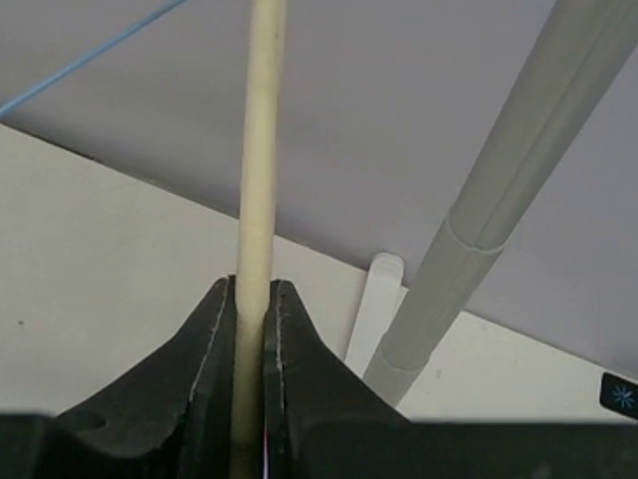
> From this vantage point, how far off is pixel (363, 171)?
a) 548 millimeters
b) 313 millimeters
a
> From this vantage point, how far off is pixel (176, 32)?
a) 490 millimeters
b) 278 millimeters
a
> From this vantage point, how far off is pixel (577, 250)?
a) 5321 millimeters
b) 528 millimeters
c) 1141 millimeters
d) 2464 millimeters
b
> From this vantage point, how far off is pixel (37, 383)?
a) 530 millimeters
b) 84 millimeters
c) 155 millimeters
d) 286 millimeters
a
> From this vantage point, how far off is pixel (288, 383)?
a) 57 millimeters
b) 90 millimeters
b
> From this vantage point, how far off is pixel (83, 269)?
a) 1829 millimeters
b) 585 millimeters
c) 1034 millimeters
b
